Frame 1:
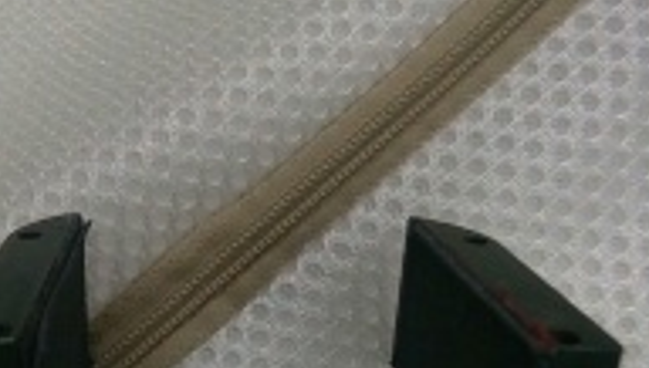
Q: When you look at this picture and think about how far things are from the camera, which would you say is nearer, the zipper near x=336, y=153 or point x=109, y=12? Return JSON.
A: {"value": "zipper near x=336, y=153"}
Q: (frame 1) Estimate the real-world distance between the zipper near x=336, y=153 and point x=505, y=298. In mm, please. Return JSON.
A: {"value_mm": 42}
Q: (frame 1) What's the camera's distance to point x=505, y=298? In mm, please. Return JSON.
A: {"value_mm": 81}
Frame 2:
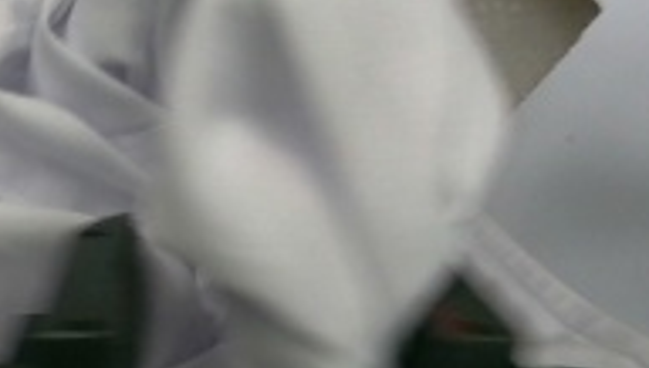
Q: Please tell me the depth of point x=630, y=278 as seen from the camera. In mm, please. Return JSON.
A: {"value_mm": 277}
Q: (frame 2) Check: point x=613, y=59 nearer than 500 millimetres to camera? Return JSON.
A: {"value": true}
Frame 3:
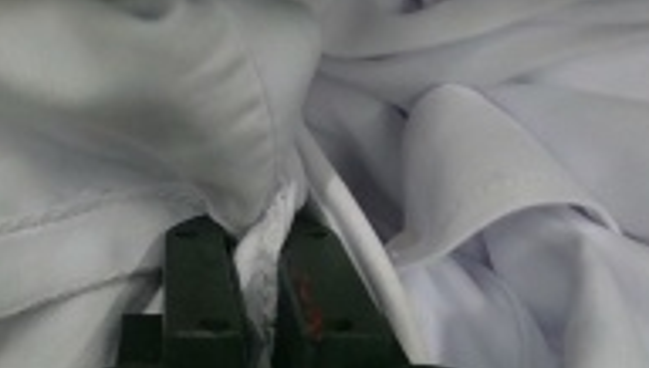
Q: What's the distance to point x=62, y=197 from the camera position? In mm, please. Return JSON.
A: {"value_mm": 85}
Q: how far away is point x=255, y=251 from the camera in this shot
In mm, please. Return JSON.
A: {"value_mm": 85}
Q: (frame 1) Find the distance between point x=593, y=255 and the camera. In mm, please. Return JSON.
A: {"value_mm": 115}
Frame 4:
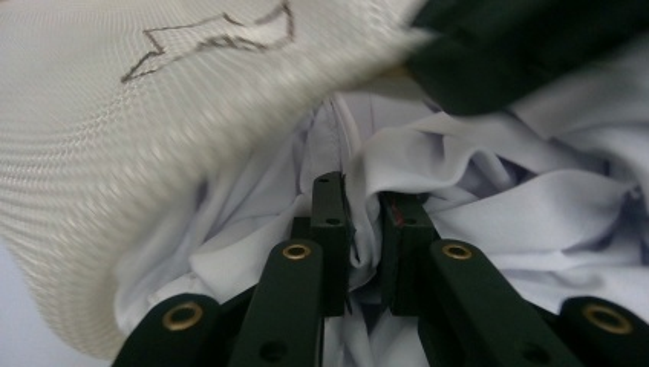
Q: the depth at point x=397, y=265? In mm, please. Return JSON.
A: {"value_mm": 73}
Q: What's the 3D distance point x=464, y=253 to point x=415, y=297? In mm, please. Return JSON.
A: {"value_mm": 16}
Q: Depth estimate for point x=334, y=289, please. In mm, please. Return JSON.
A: {"value_mm": 75}
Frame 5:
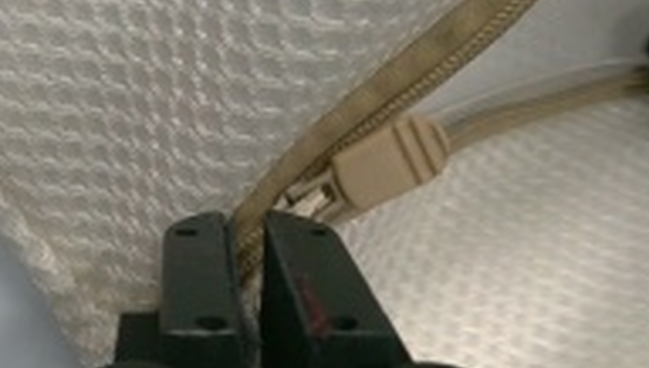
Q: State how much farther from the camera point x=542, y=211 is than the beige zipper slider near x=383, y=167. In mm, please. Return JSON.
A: {"value_mm": 43}
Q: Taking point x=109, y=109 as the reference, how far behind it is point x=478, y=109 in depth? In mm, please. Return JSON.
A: {"value_mm": 65}
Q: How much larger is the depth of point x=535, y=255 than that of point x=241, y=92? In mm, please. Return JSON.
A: {"value_mm": 47}
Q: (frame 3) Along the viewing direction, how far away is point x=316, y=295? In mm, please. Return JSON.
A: {"value_mm": 79}
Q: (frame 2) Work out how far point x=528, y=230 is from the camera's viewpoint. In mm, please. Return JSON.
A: {"value_mm": 275}
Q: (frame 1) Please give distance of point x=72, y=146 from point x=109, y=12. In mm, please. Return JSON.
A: {"value_mm": 43}
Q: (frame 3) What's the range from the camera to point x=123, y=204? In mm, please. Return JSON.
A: {"value_mm": 87}
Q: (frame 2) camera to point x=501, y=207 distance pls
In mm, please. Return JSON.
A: {"value_mm": 278}
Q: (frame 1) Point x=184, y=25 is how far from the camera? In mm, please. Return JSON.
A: {"value_mm": 141}
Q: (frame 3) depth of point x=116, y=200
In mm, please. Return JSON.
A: {"value_mm": 87}
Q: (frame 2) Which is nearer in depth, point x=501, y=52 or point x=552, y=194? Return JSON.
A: {"value": "point x=501, y=52"}
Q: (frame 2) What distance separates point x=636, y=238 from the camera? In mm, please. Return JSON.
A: {"value_mm": 287}
